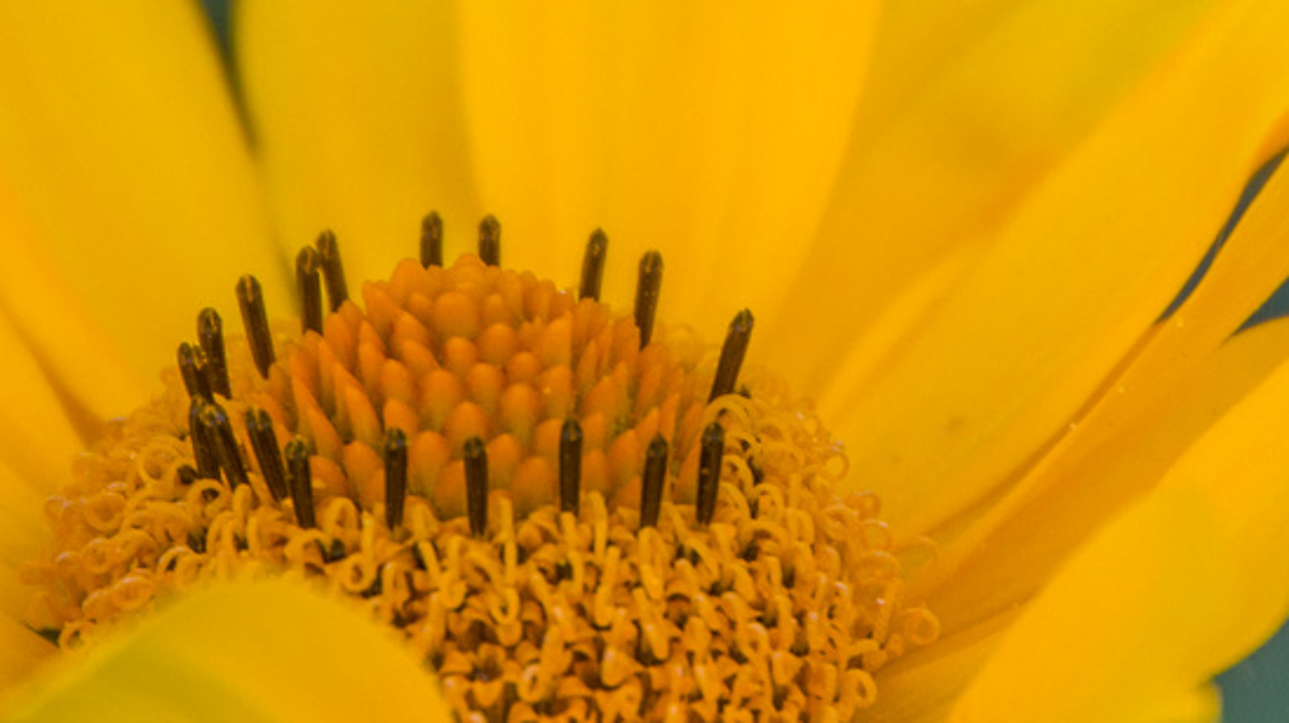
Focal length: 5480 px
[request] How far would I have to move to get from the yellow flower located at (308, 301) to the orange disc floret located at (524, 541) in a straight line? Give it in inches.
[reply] 0.3
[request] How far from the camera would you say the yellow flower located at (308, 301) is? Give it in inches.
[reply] 5.0
